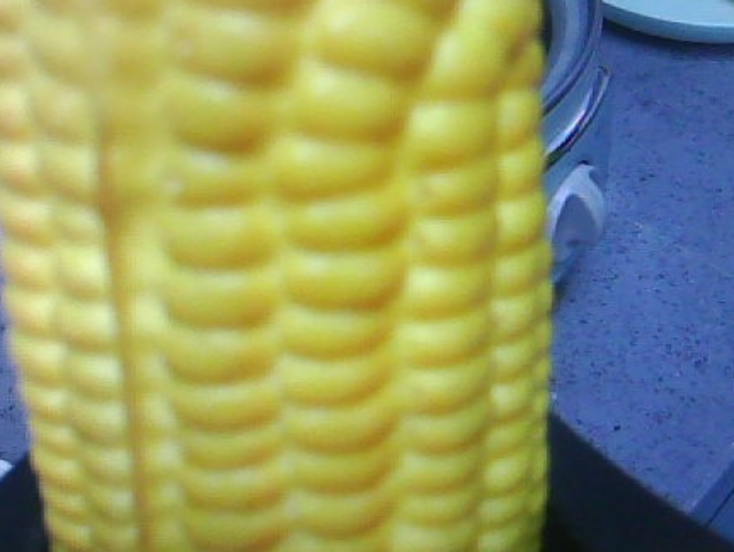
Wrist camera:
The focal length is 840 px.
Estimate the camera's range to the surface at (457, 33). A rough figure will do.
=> About 6 centimetres
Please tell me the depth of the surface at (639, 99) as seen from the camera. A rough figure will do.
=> About 53 centimetres
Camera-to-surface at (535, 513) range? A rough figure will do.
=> About 9 centimetres
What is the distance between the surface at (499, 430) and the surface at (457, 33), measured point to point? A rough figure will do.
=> About 4 centimetres
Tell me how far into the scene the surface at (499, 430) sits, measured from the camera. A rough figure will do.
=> About 8 centimetres
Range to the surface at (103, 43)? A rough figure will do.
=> About 6 centimetres
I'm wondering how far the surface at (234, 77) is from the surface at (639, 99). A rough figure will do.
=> About 51 centimetres
